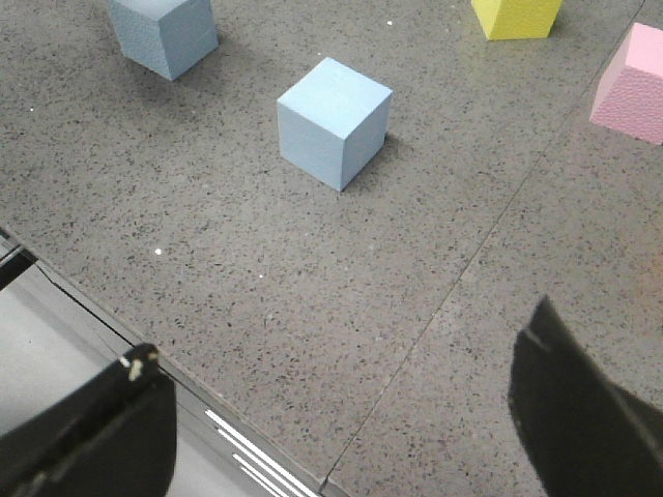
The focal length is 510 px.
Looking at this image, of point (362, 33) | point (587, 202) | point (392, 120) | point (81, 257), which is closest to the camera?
point (81, 257)

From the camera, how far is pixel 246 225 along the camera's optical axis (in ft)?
1.205

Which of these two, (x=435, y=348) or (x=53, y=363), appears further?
(x=53, y=363)

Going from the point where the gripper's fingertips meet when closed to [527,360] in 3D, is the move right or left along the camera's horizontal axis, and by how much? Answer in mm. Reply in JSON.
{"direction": "right", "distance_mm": 38}

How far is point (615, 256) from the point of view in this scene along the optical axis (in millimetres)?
365

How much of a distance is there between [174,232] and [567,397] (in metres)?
0.312

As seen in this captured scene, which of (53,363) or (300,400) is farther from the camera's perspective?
(53,363)

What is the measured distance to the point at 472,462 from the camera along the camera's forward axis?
28.6 cm

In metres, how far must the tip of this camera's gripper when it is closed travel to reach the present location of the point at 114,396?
0.048

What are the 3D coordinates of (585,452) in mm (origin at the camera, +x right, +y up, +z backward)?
(43, -36, -85)

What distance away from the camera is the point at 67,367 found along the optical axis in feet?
3.591

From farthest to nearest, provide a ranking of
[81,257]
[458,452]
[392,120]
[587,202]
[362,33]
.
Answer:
[362,33] > [392,120] > [587,202] > [81,257] > [458,452]

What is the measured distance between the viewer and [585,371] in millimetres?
93

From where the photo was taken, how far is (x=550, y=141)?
425 mm

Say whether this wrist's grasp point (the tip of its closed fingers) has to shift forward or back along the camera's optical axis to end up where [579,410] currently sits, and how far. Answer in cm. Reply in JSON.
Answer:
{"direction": "back", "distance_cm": 3.0}

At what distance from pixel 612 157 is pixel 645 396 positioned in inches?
7.72

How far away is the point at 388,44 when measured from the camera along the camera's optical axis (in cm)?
48.7

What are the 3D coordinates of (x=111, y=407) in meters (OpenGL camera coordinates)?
(-0.038, -0.030, -0.089)

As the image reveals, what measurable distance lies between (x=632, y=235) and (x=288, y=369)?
0.267 metres

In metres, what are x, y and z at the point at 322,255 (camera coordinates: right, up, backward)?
(-0.004, -0.013, -0.356)

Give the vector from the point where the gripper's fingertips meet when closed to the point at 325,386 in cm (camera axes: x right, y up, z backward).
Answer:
(-0.5, -5.8, -19.0)

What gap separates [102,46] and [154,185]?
0.585 feet

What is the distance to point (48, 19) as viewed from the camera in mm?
488

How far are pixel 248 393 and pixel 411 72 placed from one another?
317 mm

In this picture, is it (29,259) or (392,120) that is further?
(392,120)

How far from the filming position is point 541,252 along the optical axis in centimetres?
36.4
